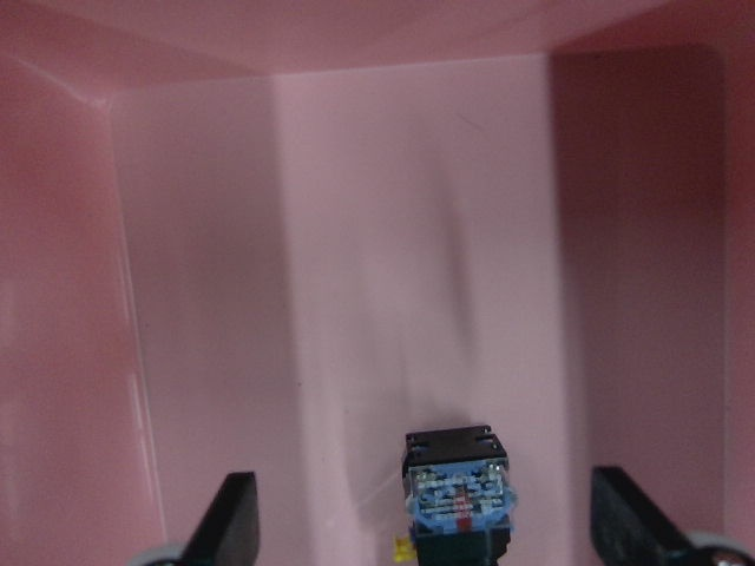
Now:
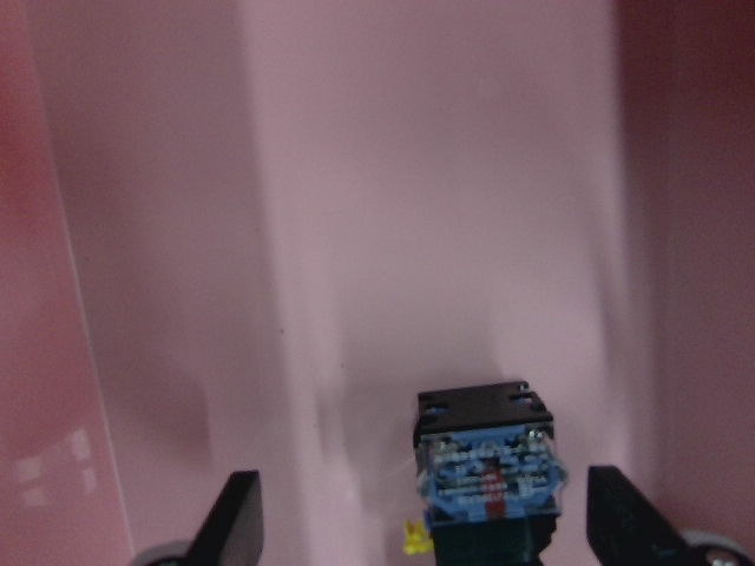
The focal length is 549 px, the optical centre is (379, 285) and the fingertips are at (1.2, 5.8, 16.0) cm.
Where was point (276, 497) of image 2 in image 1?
[290, 518]
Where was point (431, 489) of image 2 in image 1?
[416, 508]
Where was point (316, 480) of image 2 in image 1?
[322, 505]
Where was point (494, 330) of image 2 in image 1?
[465, 387]
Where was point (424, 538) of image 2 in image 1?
[409, 549]
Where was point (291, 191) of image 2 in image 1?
[311, 272]
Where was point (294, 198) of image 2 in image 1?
[313, 278]
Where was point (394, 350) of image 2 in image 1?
[387, 401]
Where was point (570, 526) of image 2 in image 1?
[521, 538]
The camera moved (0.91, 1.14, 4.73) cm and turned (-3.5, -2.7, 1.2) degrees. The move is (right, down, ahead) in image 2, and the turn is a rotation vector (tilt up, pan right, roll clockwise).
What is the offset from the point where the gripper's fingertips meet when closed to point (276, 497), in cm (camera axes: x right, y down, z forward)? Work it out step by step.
Match in image 1: (290, 518)
Lens distortion: small
With the camera's turn undone = (290, 518) rotated by (3.5, 2.7, -1.2) degrees = (323, 480)
Parallax in x = 323 - 276 = 47 px
Pixels from centre = 323 - 379 = -56 px
Depth = (focal length · move right - pixels from centre · move ahead) / parallax = (549 · 0.91 - (-56) · 4.73) / 47 = (499.59 - (-264.88)) / 47 = 764.47 / 47 = 16.3 cm
Right of the camera = (x - centre x) · depth / focal length = (276 - 379) · 16.3 / 549 = -3.1 cm
Down from the camera = (y - centre y) · depth / focal length = (497 - 285) · 16.3 / 549 = 6.3 cm
From the fingertips = (right, down, depth) - fingertips = (-3.1, 6.3, 16.3) - (1.2, 5.8, 16.0) = (-4.3, 0.5, 0.3) cm
If I closed now, would that point be between the fingertips? maybe
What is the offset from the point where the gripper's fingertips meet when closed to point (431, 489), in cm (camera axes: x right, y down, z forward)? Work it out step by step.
Match in image 1: (416, 508)
Lens distortion: small
With the camera's turn undone = (416, 508) rotated by (3.5, 2.7, -1.2) degrees = (445, 470)
Parallax in y = 470 - 489 = -19 px
Pixels from centre = 470 - 285 = 185 px
Depth = (focal length · move down - pixels from centre · move ahead) / parallax = (549 · 1.14 - 185 · 4.73) / (-19) = (625.86 - 875.05) / (-19) = -249.19 / (-19) = 13.1 cm
Right of the camera = (x - centre x) · depth / focal length = (431 - 379) · 13.1 / 549 = 1.2 cm
Down from the camera = (y - centre y) · depth / focal length = (489 - 285) · 13.1 / 549 = 4.9 cm
From the fingertips = (right, down, depth) - fingertips = (1.2, 4.9, 13.1) - (1.2, 5.8, 16.0) = (0.0, -0.9, -2.9) cm
If I closed now, would that point be between the fingertips? maybe
